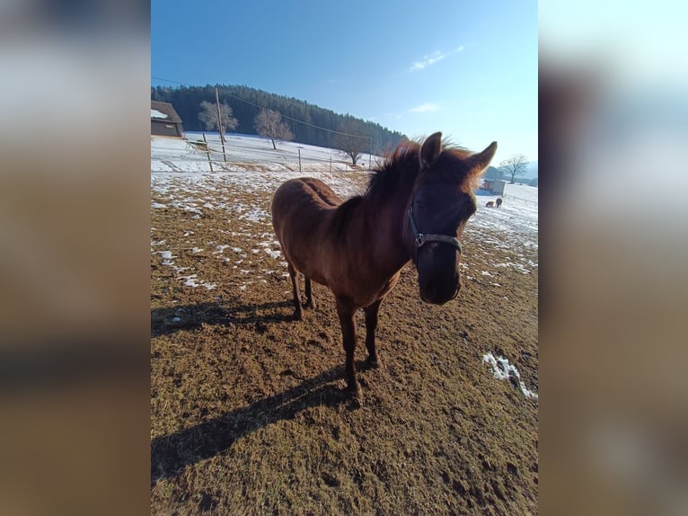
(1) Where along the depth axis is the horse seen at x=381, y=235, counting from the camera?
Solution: 145cm
